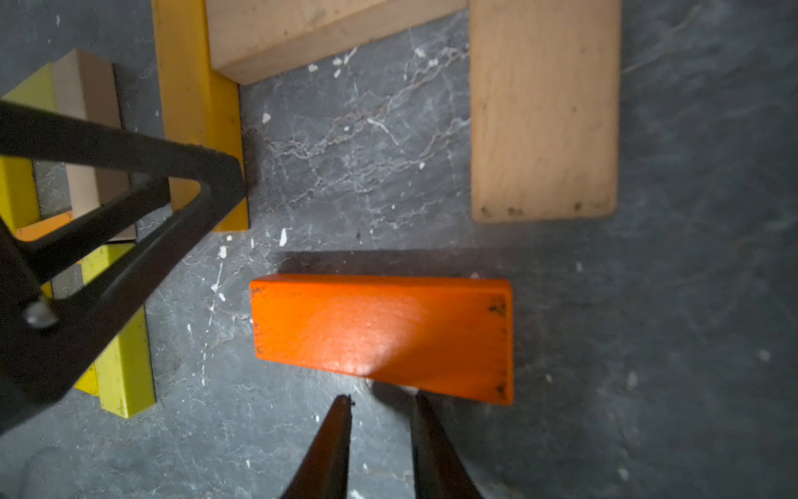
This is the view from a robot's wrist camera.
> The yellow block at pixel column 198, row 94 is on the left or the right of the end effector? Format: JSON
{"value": "left"}
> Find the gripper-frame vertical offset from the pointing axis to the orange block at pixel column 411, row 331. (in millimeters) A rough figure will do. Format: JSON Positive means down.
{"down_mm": -32}
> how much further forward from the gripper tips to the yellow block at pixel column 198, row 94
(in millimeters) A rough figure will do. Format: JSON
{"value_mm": 54}
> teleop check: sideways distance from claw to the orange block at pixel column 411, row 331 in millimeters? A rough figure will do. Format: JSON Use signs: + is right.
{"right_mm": 7}
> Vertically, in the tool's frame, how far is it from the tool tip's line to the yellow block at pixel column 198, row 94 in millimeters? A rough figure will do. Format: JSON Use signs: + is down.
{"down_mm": -90}
